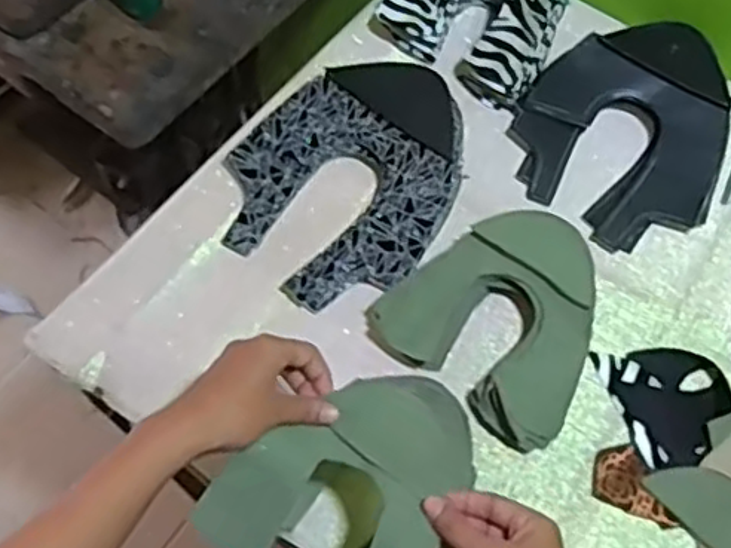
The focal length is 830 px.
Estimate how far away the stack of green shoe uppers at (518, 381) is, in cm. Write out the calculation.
Endpoints: (382, 295), (559, 432)
Physical size ≈ 18.8 cm
Size in pixels = √((559 - 382)² + (432 - 295)²) = 224 px
Distance = focal length × physical size / size in pixels = 830 × 18.8 / 224 = 69.7 cm
